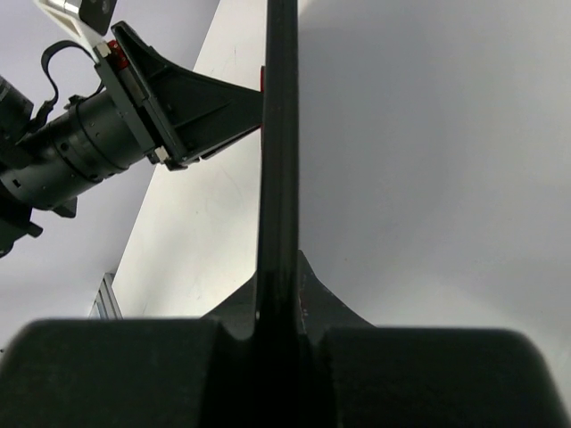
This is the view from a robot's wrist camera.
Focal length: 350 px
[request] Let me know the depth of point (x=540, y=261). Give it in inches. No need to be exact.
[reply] 8 inches, roughly.
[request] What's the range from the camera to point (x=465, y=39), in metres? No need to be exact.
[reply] Approximately 0.26 metres.
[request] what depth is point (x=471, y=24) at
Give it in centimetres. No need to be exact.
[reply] 26 centimetres.
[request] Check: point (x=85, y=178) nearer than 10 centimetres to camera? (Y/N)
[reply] N.
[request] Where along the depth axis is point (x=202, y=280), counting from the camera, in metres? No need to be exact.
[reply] 0.47 metres.
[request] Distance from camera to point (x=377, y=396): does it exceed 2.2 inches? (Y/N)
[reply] N.
